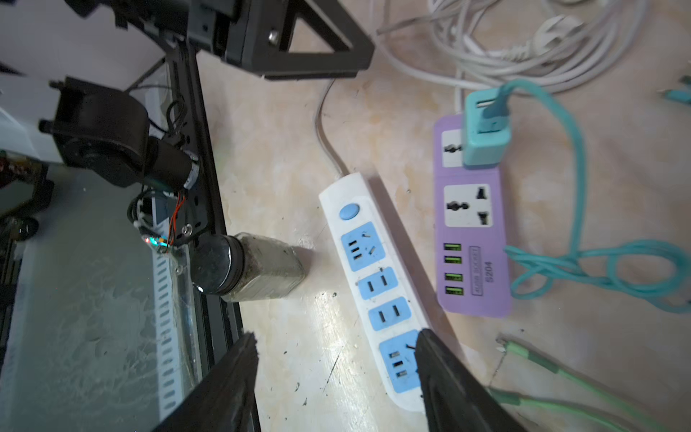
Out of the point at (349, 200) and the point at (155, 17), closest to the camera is the point at (155, 17).
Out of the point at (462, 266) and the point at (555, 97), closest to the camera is the point at (462, 266).
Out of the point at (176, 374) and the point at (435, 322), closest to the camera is the point at (435, 322).
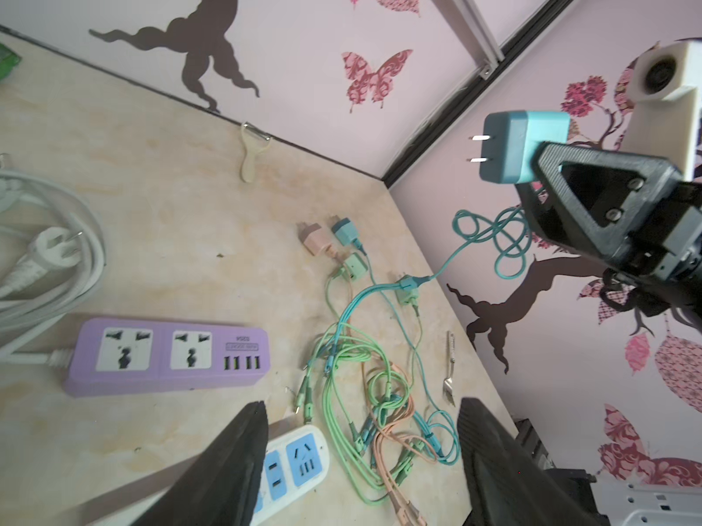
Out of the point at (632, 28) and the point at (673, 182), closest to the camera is the point at (673, 182).
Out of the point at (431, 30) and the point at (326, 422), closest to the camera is the point at (326, 422).
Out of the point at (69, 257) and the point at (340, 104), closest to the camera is the point at (69, 257).
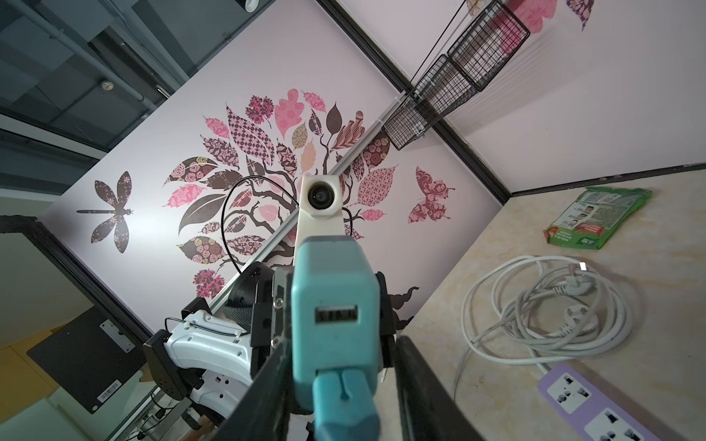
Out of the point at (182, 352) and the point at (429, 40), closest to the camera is the point at (182, 352).
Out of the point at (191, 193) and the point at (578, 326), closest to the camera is the point at (578, 326).
